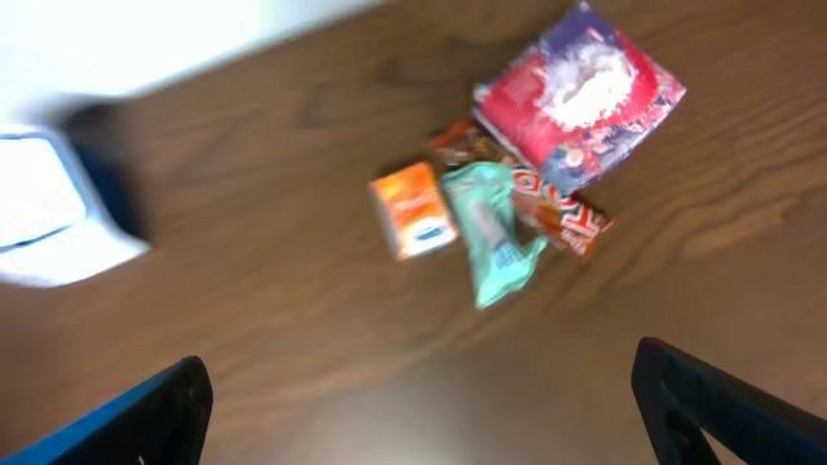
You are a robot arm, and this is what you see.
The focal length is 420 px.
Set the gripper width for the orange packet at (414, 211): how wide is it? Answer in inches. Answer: 2.3 inches.
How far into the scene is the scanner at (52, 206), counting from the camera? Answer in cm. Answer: 33.3 centimeters.
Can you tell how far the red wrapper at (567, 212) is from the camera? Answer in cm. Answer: 35.7 centimeters.
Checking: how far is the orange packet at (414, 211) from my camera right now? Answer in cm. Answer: 36.8 centimeters.
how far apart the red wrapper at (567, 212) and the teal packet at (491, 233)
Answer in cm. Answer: 6.9 centimeters.
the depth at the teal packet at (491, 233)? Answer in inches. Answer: 13.7 inches.
